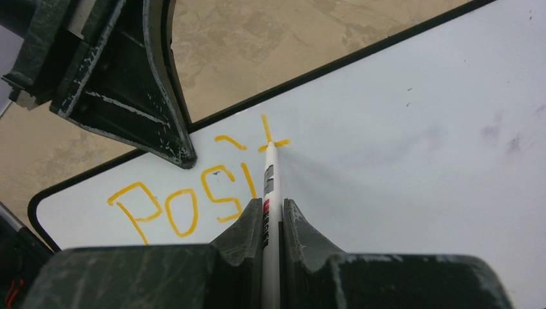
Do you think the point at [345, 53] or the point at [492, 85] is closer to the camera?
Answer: point at [492, 85]
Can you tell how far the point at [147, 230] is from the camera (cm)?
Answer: 21.6
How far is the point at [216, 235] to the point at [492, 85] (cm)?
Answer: 22.6
